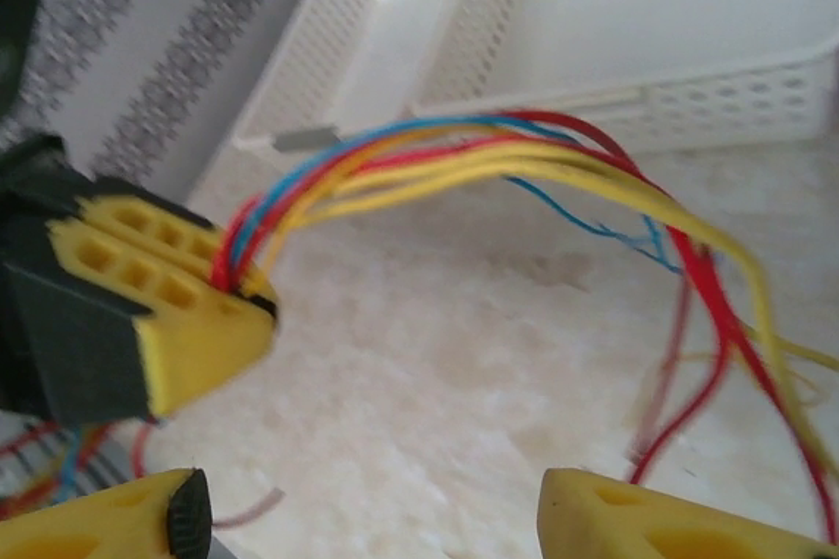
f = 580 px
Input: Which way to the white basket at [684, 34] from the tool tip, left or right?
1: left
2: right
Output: 2
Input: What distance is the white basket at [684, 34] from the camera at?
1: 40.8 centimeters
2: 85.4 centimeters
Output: 1
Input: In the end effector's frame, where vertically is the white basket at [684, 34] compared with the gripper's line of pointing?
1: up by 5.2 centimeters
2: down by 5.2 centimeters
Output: 1
